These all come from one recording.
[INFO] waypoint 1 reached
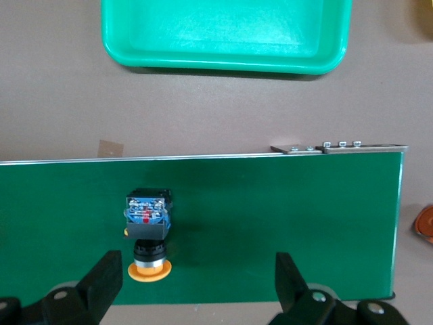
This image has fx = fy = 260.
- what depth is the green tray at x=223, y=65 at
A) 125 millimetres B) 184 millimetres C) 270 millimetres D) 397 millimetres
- C
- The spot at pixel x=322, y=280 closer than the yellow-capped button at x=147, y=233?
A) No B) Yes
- A
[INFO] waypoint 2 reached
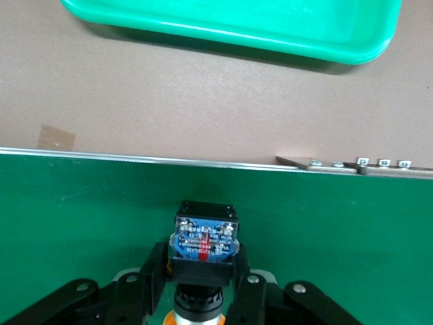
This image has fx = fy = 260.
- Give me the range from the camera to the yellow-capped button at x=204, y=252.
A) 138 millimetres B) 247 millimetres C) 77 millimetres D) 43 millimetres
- A
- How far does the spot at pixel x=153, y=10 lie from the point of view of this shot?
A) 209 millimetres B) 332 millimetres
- A
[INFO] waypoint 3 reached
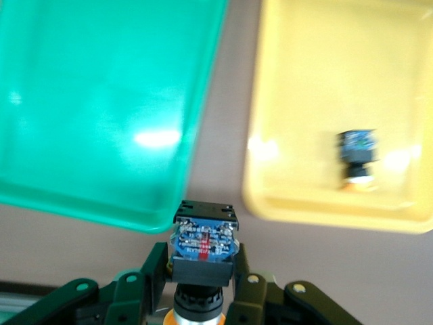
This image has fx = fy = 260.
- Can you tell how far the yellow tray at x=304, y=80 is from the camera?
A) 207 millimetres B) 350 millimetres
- B
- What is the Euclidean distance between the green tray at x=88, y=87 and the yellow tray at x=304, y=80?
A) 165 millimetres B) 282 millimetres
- B
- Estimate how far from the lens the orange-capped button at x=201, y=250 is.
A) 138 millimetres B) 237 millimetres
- A
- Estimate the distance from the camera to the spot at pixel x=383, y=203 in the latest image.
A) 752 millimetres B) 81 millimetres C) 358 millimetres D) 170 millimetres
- C
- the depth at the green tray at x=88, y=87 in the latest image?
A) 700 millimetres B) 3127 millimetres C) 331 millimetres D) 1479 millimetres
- C
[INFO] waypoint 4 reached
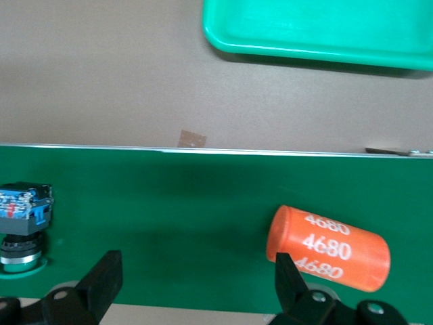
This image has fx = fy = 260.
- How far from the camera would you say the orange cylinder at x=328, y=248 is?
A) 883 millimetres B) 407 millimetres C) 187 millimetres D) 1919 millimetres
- C
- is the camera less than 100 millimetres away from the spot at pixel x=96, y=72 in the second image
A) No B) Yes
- A
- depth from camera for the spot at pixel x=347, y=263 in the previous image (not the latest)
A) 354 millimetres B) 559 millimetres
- A
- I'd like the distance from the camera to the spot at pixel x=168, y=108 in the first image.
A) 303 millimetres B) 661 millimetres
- A
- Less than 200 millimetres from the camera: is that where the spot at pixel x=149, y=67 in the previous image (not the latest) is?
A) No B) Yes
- A
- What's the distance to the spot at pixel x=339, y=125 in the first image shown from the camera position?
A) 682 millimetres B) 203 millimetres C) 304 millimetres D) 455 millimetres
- C
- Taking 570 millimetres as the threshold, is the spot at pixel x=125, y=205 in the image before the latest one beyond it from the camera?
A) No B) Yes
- A
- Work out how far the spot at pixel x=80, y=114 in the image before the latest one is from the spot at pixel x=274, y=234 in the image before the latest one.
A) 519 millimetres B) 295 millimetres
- B
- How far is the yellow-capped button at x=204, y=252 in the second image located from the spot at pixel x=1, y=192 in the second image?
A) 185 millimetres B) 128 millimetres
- B
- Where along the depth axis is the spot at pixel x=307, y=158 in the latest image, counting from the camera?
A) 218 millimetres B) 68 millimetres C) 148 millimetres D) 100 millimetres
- A
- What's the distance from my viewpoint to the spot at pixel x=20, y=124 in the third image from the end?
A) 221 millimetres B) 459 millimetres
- A
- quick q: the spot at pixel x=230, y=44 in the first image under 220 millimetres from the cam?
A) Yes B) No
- B
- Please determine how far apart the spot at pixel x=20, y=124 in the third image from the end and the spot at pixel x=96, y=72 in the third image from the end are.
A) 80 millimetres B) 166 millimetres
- A
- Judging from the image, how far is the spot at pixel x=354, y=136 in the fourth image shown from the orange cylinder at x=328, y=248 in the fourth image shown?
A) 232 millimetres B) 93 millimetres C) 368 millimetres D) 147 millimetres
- D
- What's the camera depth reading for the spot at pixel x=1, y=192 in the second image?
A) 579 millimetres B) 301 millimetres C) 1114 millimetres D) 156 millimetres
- D
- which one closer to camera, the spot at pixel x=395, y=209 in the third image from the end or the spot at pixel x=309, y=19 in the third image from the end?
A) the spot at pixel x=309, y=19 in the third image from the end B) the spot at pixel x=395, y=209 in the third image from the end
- B
